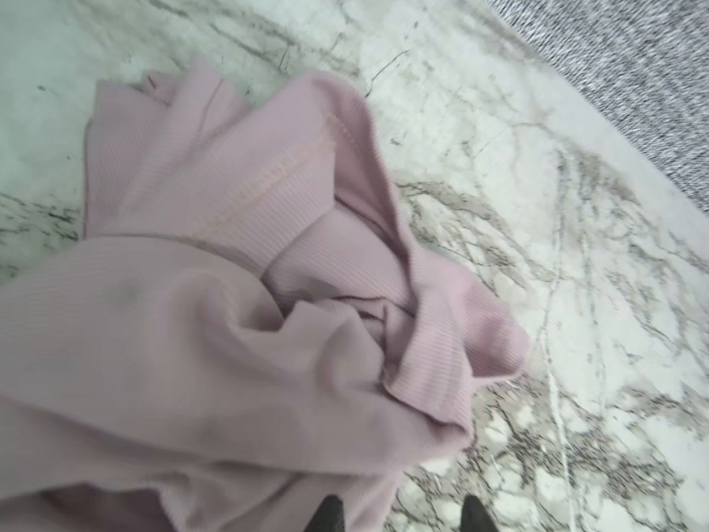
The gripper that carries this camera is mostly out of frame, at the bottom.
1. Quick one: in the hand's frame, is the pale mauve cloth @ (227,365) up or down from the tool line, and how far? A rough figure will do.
up: 3 cm
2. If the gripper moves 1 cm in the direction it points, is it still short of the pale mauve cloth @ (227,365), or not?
yes
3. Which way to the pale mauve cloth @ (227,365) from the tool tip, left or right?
left
